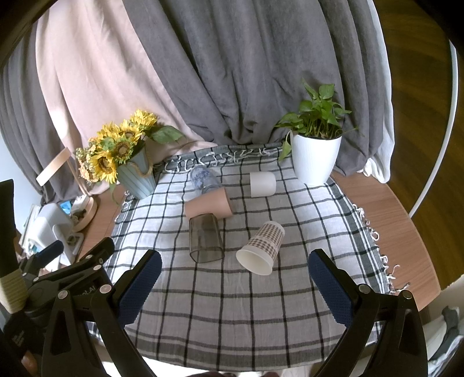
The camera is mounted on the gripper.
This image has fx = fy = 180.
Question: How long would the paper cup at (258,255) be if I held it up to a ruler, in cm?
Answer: 10.4 centimeters

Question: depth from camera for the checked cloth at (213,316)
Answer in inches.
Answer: 10.8 inches

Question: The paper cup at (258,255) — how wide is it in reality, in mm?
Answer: 57 millimeters

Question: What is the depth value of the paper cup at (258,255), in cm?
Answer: 28.2 centimeters

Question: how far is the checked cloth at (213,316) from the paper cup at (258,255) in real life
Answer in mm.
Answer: 143 millimeters

